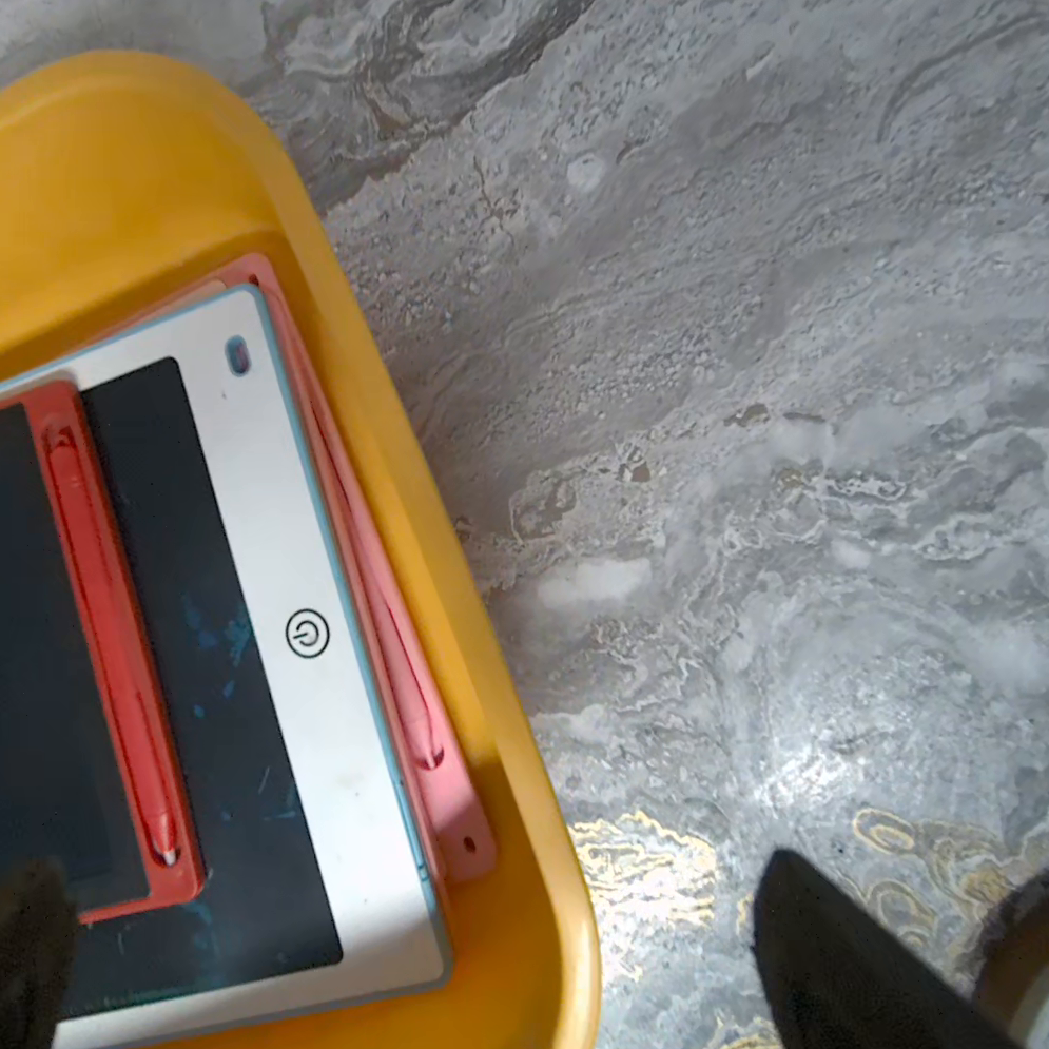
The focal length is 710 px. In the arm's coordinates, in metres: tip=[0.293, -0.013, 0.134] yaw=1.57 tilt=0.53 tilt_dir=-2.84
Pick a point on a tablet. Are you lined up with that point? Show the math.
Tablet: pixel (312, 927)
Going straight down, the gripper lands at: (495, 694)
Offset right in the picture: about -0.047 m
Offset up in the picture: about -0.055 m
Picture right, in the arm's axes = (cos(yaw), sin(yaw)) = (cos(1.57), sin(1.57)) = (0.001, 1.000)
Picture up, in the arm's axes = (-sin(yaw), cos(yaw)) = (-1.000, 0.001)
Move = offset right * picture right + offset up * picture up = -0.047 * (0.001, 1.000) + (-0.055) * (-1.000, 0.001) = (0.055, -0.047) m
Goal = tip + move = (0.293, -0.013) + (0.055, -0.047) = (0.348, -0.060) m
Length of the move = sqrt(0.055^2 + (-0.047)^2) = 0.072 m
Lined up (within 0.02 m)? 0.072 >= 0.02, so no
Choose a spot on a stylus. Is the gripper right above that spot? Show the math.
Stylus: pixel (65, 462)
Going straight down, the gripper lands at: (495, 694)
Offset right in the picture: about -0.119 m
Offset up in the picture: about 0.063 m
Picture right, in the arm's axes = (cos(yaw), sin(yaw)) = (cos(1.57), sin(1.57)) = (0.001, 1.000)
Picture up, in the arm's axes = (-sin(yaw), cos(yaw)) = (-1.000, 0.001)
Move = offset right * picture right + offset up * picture up = -0.119 * (0.001, 1.000) + 0.063 * (-1.000, 0.001) = (-0.063, -0.119) m
Goal = tip + move = (0.293, -0.013) + (-0.063, -0.119) = (0.230, -0.132) m
Length of the move = sqrt((-0.063)^2 + (-0.119)^2) = 0.135 m
Lined up (within 0.02 m)? 0.135 >= 0.02, so no
